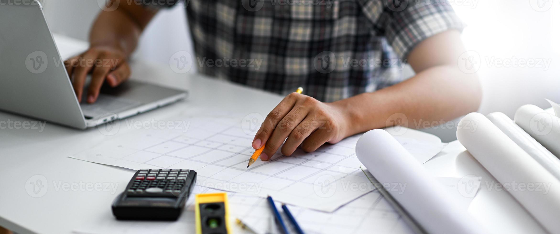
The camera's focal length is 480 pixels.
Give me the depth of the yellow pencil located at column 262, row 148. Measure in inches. 25.7
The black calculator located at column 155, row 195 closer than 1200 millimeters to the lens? yes
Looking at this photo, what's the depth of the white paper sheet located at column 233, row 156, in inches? 26.2
